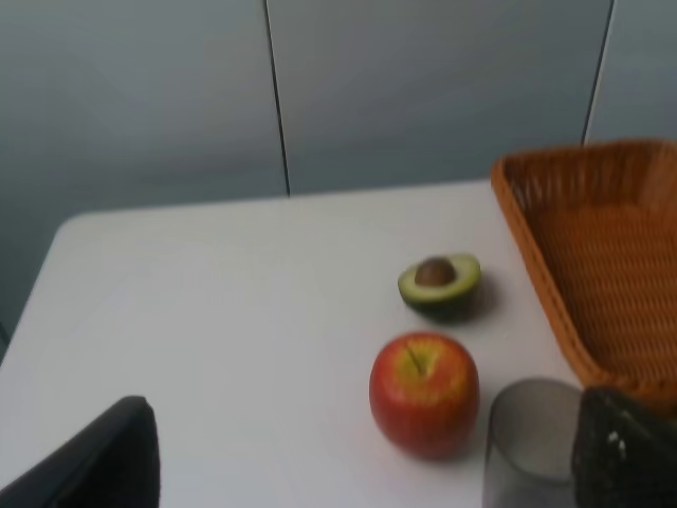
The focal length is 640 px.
### What depth does the camera see the orange wicker basket at column 592, row 266 at? Use inches. Return JSON.
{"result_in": 23.0}

### Quick one: depth of the red apple at column 423, row 395? Use inches. Return JSON.
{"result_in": 16.9}

### the depth at the avocado at column 439, row 284? Use inches. Return JSON.
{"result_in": 21.3}

